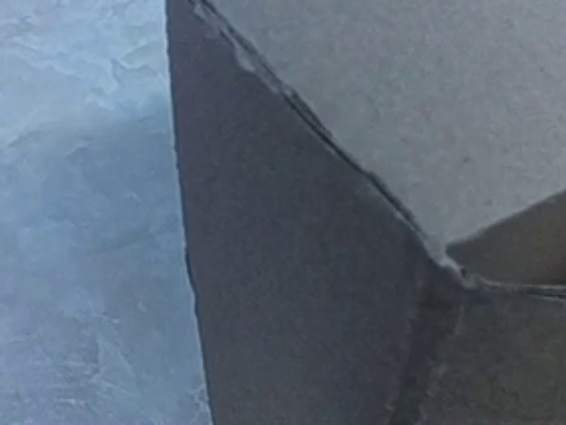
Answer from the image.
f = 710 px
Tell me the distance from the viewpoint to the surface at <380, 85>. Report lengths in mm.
Looks like 88 millimeters.
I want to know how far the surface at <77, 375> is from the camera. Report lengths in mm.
Estimated at 243 millimeters.
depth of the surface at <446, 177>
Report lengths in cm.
Maybe 7.8 centimeters.
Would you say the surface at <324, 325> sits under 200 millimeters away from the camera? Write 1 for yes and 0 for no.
1
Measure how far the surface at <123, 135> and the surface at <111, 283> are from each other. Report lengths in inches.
The distance is about 2.9 inches.
